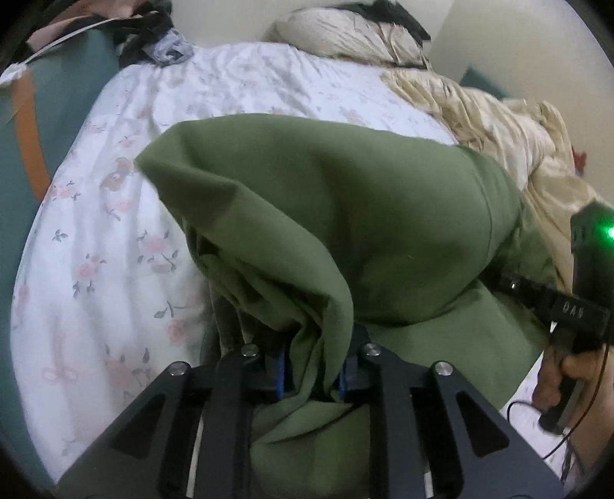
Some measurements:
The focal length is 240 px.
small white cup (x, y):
not in view
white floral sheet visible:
yes
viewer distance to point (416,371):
6.8 cm
